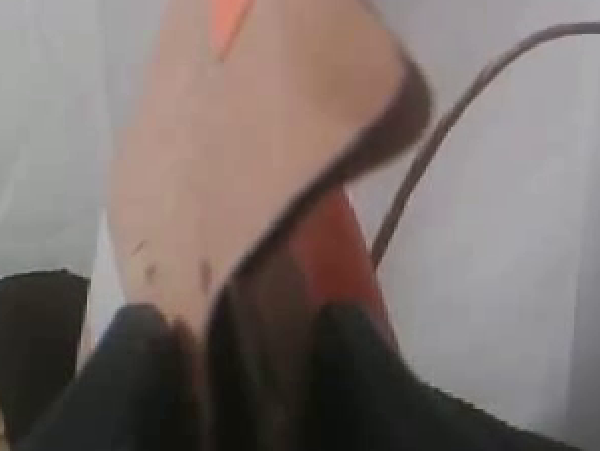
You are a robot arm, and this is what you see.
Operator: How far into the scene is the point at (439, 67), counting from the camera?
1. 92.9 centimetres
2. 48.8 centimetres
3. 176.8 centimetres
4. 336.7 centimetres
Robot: 2
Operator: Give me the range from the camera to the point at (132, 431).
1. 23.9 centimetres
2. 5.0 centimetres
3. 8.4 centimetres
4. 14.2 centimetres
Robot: 3
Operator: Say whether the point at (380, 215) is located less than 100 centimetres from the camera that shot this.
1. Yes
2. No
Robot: 1
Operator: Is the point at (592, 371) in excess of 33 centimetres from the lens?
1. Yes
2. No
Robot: 1
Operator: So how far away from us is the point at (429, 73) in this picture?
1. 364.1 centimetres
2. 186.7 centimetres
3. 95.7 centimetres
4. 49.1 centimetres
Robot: 4
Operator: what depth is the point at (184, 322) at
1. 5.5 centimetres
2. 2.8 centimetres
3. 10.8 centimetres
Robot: 3
